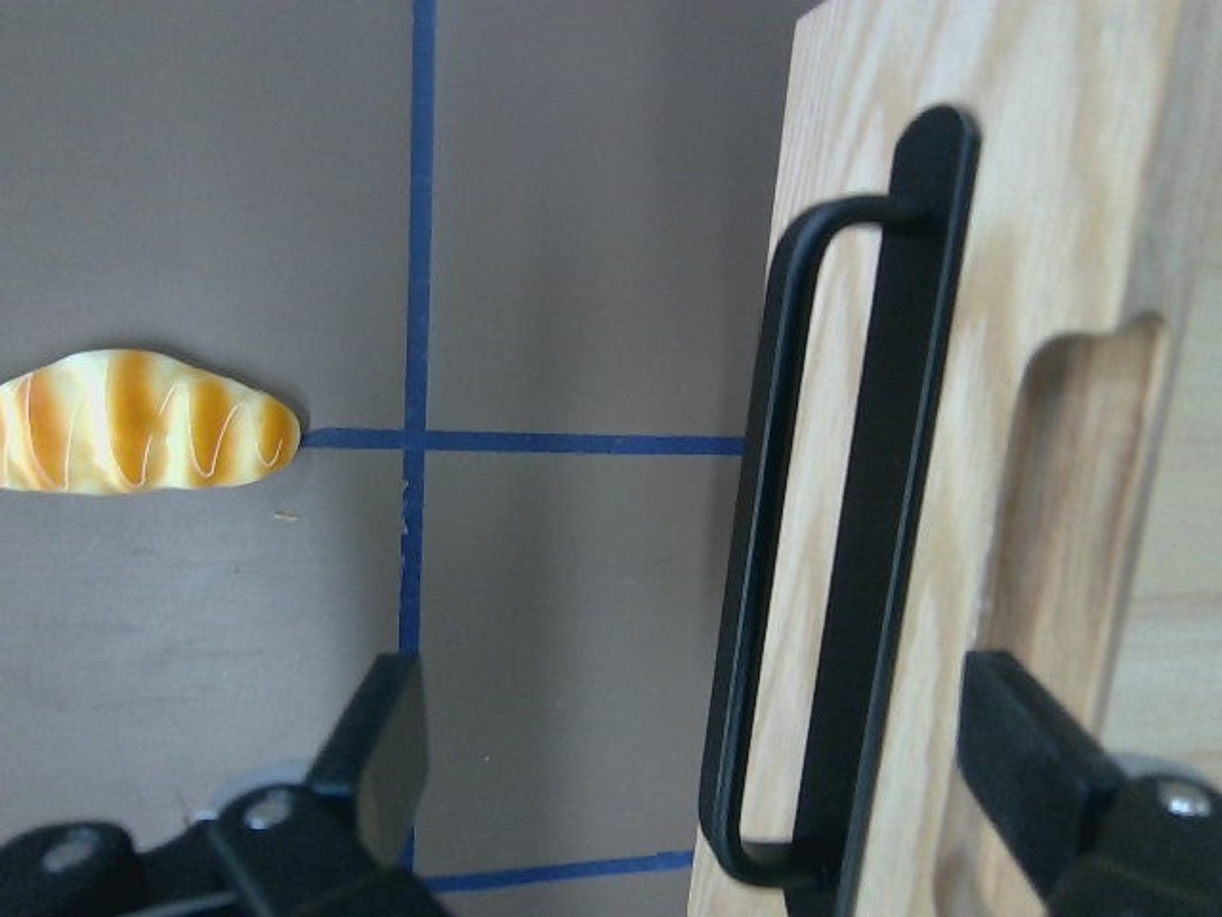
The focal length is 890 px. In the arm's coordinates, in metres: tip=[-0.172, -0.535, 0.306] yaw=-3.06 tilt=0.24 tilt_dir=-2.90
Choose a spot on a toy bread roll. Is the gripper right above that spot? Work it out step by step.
Toy bread roll: pixel (104, 421)
Going straight down, the gripper lands at: (532, 453)
Error right in the image: about -0.157 m
Error up in the image: about 0.026 m
Image right, in the arm's axes = (cos(yaw), sin(yaw)) = (cos(-3.06), sin(-3.06)) = (-0.997, -0.082)
Image up, in the arm's axes = (-sin(yaw), cos(yaw)) = (0.082, -0.997)
Move = error right * image right + error up * image up = -0.157 * (-0.997, -0.082) + 0.026 * (0.082, -0.997) = (0.159, -0.013) m
Goal = tip + move = (-0.172, -0.535) + (0.159, -0.013) = (-0.013, -0.548) m
Distance to move = sqrt(0.159^2 + (-0.013)^2) = 0.160 m
Lined up (within 0.02 m)? 0.160 >= 0.02, so no
